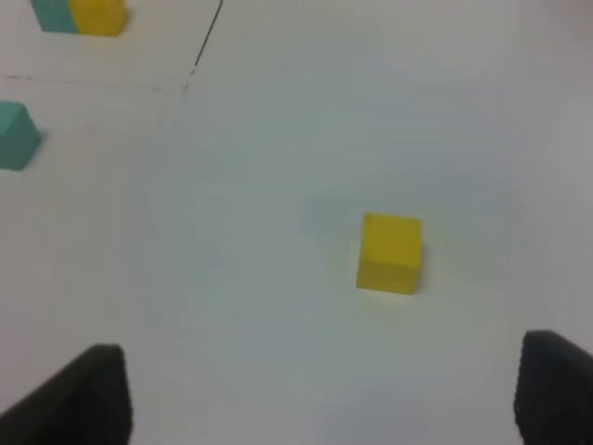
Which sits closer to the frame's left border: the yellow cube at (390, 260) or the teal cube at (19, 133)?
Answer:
The teal cube.
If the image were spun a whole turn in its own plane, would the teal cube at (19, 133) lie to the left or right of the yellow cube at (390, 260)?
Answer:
Left.
